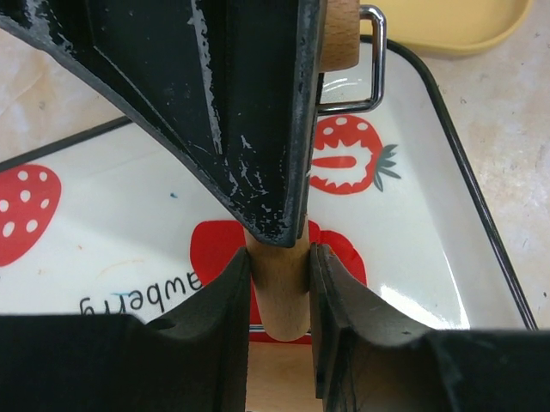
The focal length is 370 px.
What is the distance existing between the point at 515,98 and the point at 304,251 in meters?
0.156

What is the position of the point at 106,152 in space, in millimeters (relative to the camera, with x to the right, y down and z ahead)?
(-105, -33, 234)

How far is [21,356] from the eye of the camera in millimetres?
33

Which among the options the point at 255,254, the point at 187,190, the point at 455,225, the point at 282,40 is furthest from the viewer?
the point at 187,190

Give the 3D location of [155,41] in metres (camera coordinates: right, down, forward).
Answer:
(-0.029, -0.040, 0.091)

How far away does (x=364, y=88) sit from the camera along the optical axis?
209 mm

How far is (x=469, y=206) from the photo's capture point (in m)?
0.187

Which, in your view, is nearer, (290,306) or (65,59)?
(65,59)

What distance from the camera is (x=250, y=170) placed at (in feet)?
0.330

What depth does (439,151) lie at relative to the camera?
194 mm

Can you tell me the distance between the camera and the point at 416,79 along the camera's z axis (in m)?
0.193

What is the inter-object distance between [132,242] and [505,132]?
0.719 feet

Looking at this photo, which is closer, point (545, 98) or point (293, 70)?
point (293, 70)

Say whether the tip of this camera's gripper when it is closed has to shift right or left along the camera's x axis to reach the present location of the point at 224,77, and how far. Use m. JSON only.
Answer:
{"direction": "left", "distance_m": 0.017}

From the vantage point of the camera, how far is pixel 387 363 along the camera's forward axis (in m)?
0.048

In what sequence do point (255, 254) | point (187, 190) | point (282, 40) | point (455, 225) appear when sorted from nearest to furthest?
point (282, 40) < point (255, 254) < point (455, 225) < point (187, 190)

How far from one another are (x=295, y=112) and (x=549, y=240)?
169mm

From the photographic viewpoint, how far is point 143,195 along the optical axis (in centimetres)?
22.6

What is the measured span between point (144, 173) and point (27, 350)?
0.206 m

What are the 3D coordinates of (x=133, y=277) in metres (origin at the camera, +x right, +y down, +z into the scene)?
(-0.082, 0.042, 0.219)

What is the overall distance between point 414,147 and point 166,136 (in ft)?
0.477

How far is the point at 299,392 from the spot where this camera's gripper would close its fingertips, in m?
0.082

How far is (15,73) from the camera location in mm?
263

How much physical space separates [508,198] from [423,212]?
0.045 metres

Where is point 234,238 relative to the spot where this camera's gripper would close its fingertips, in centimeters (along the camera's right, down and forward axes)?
(-2.8, -0.1, 6.2)

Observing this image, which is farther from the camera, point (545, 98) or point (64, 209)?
point (64, 209)

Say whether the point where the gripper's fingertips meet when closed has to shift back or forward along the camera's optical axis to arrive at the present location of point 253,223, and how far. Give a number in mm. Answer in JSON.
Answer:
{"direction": "back", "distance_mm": 41}
